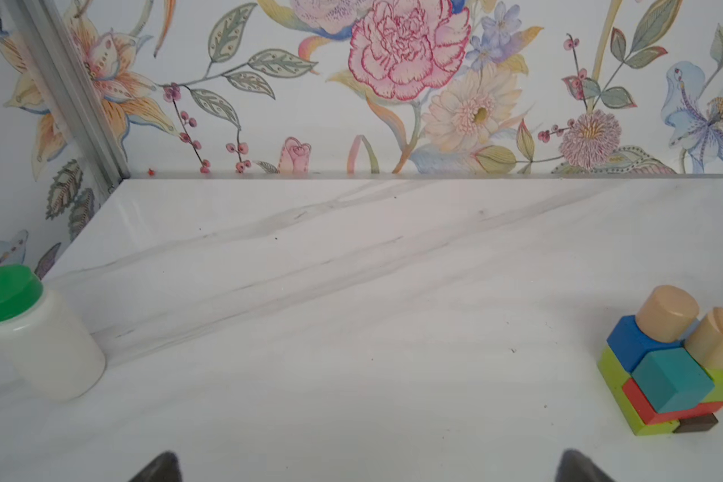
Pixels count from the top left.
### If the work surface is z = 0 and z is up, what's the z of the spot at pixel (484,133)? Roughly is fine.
41 mm

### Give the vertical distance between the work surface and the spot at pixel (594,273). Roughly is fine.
0 mm

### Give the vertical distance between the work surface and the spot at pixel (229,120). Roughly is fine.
62 mm

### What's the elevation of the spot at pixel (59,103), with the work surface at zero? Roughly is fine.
100 mm

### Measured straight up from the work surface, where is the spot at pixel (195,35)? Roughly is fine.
166 mm

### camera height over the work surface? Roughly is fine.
297 mm

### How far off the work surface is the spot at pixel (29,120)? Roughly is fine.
100 mm

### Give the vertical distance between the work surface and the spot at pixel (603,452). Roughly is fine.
0 mm

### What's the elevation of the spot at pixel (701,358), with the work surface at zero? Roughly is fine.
64 mm

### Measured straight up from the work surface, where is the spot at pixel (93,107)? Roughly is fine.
86 mm

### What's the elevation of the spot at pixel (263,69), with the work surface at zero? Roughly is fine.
127 mm

